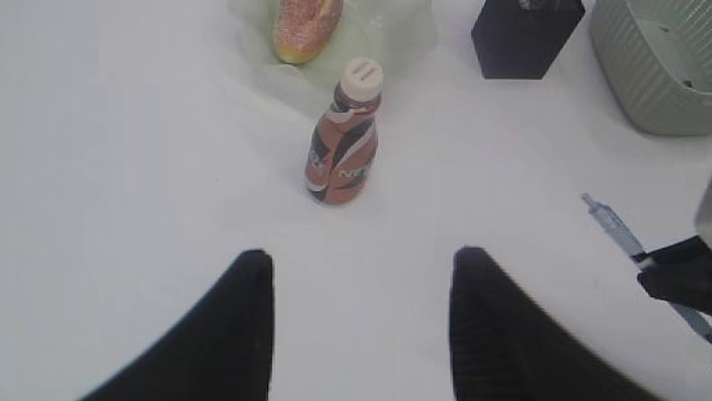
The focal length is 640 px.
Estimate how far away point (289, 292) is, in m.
0.55
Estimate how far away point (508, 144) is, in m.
0.67
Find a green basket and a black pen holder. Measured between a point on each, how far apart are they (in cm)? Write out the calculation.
Green basket: at (679, 43), depth ≈ 80.4 cm
Black pen holder: at (529, 34), depth ≈ 66.5 cm
Offset across the image ≈ 22.4 cm
Depth offset = 80.4 - 66.5 = 13.9 cm
Total distance = sqrt(offset across the image^2 + depth offset^2) = sqrt(22.4^2 + 13.9^2) = 26.4 cm
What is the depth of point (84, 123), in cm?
60.7
